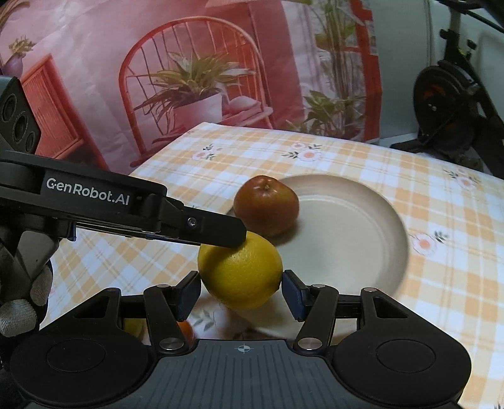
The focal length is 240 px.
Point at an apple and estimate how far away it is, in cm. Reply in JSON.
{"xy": [266, 209], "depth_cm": 22.1}
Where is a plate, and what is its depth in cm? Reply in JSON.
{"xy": [352, 226], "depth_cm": 23.0}
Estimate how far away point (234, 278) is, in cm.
12.6
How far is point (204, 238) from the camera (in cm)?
12.6
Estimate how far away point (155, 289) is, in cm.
9.0
